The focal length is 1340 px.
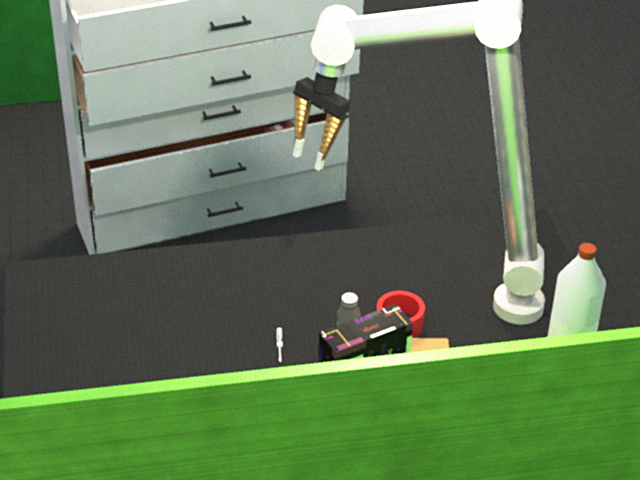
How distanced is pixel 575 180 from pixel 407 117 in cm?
61.3

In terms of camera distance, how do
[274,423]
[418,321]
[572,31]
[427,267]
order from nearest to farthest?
[274,423] → [418,321] → [427,267] → [572,31]

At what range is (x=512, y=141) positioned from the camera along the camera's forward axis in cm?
245.6

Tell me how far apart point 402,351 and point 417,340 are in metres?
0.195

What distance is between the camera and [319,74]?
2.477 meters

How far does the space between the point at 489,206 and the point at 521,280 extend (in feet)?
4.771

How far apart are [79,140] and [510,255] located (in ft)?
4.726

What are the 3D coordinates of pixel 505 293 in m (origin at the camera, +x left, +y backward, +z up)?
(-0.377, -2.719, -0.109)

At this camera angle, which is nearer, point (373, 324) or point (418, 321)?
point (373, 324)

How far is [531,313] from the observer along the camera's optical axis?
2686mm

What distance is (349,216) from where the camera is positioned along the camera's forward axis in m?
4.028

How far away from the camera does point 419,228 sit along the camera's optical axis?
9.655 feet

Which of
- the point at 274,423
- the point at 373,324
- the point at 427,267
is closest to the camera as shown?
the point at 274,423

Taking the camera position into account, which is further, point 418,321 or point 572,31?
point 572,31

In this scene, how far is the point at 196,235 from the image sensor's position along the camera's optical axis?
3945mm

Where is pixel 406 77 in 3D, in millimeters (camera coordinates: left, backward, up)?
(-300, -4643, 564)

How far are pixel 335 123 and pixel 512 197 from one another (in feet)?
1.193

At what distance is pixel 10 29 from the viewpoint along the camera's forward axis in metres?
4.293

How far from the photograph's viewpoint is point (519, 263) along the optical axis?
2.624 metres

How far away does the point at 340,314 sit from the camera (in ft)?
8.447

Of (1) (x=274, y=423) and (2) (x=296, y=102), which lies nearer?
(1) (x=274, y=423)

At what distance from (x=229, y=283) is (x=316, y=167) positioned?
36.3cm

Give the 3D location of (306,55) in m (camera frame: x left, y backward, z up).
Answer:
(0.036, -3.582, 0.494)
